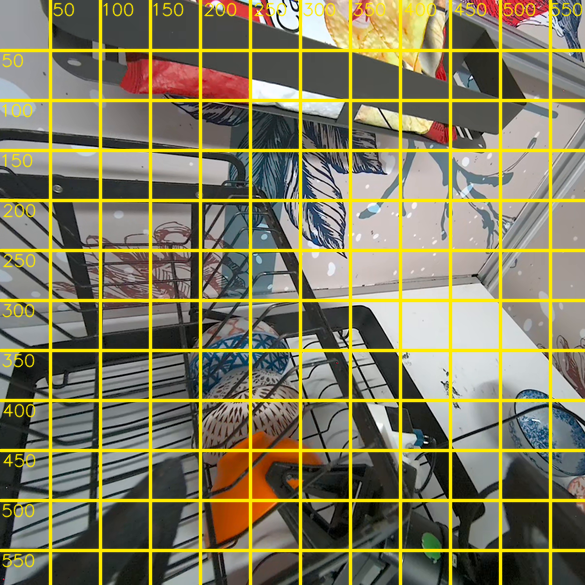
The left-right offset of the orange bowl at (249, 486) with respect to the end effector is 7.0 cm to the left.
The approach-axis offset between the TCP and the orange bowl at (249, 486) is 10.6 cm.
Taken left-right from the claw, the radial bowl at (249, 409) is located 8.2 cm to the left.
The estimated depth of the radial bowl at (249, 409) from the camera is 30.6 cm.
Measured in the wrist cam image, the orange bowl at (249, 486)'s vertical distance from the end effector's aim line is 16.2 cm down.
